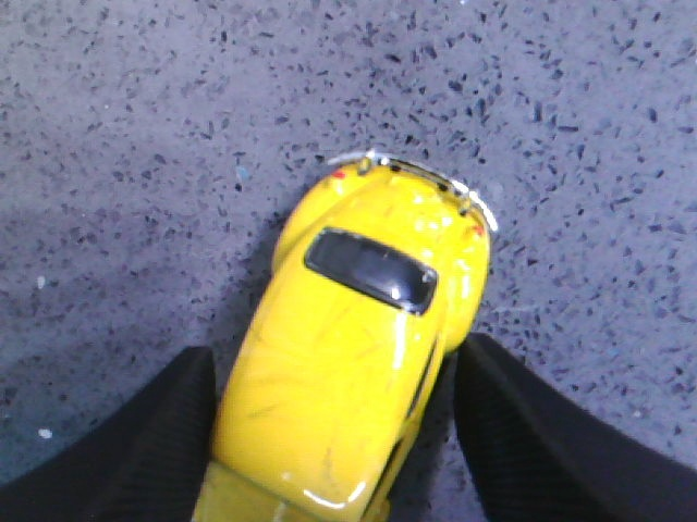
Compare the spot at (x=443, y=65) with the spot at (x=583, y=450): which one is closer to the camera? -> the spot at (x=583, y=450)
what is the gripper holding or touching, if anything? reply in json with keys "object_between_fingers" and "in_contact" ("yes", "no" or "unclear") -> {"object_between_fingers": "yellow toy car", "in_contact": "unclear"}
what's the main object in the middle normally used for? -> playing with, as a toy
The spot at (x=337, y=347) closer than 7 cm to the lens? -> nope
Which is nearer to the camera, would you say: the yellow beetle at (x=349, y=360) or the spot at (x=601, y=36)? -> the yellow beetle at (x=349, y=360)
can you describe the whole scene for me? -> a shiny yellow toy car with a dark rear window, silver bumper and small red tail lights sits on a grey speckled surface. two dark, blurry gripper fingers come in from the bottom, one on each side of the car. the rest of the surface looks clear apart from some tiny light specks.
